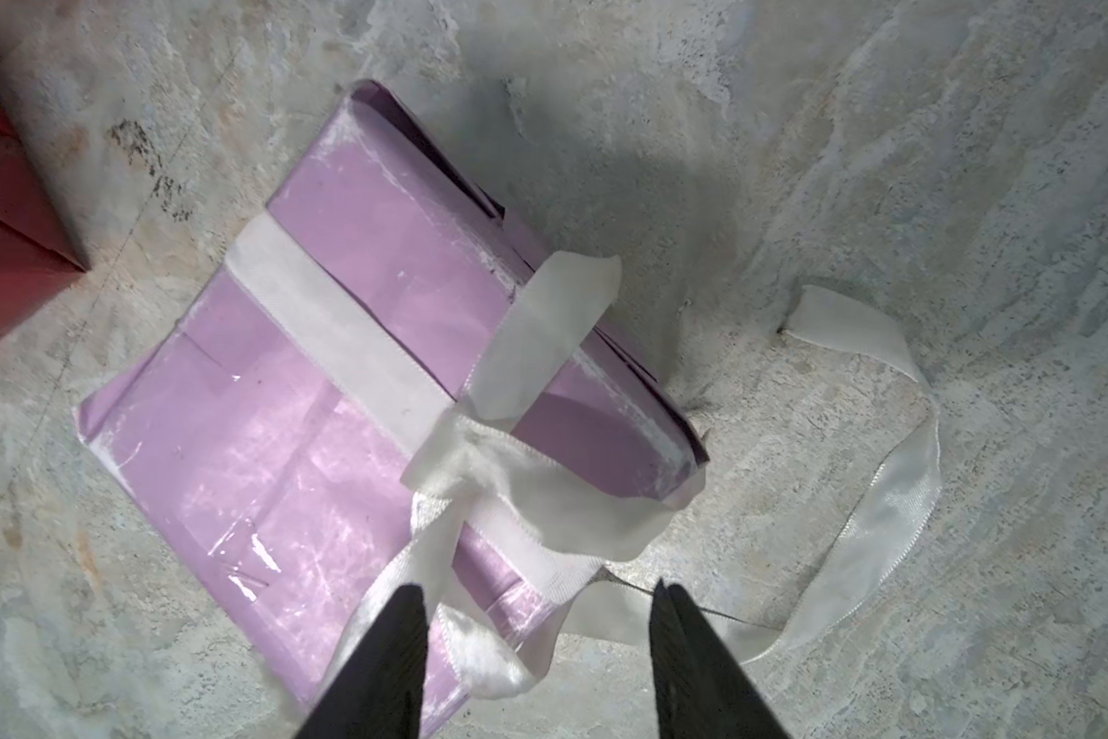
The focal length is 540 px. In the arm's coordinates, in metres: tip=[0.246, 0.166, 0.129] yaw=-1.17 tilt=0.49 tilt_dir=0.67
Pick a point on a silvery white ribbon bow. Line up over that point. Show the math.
Silvery white ribbon bow: pixel (557, 528)
Where the gripper would land: (550, 534)
Gap right in the picture ≈ 0.002 m
Gap up in the picture ≈ 0.001 m
Picture right, in the arm's axes = (cos(yaw), sin(yaw)) = (cos(-1.17), sin(-1.17)) = (0.390, -0.921)
Picture up, in the arm's axes = (-sin(yaw), cos(yaw)) = (0.921, 0.390)
Move = gap right · picture right + gap up · picture up = 0.002 · (0.390, -0.921) + 0.001 · (0.921, 0.390) = (0.002, -0.001) m
Goal = tip + move = (0.246, 0.166) + (0.002, -0.001) = (0.248, 0.165) m
Distance to move = √(0.002² + (-0.001)²) = 0.002 m
Lined up before the move (within 0.02 m)? 0.002 < 0.02, so yes
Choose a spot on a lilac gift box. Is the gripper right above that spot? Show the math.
Lilac gift box: pixel (260, 471)
Where the gripper would land: (550, 534)
Gap right in the picture ≈ -0.087 m
Gap up in the picture ≈ 0.007 m
Picture right, in the arm's axes = (cos(yaw), sin(yaw)) = (cos(-1.17), sin(-1.17)) = (0.390, -0.921)
Picture up, in the arm's axes = (-sin(yaw), cos(yaw)) = (0.921, 0.390)
Move = gap right · picture right + gap up · picture up = -0.087 · (0.390, -0.921) + 0.007 · (0.921, 0.390) = (-0.027, 0.083) m
Goal = tip + move = (0.246, 0.166) + (-0.027, 0.083) = (0.219, 0.249) m
Distance to move = √((-0.027)² + 0.083²) = 0.087 m
Lined up (within 0.02 m)? 0.087 ≥ 0.02, so no
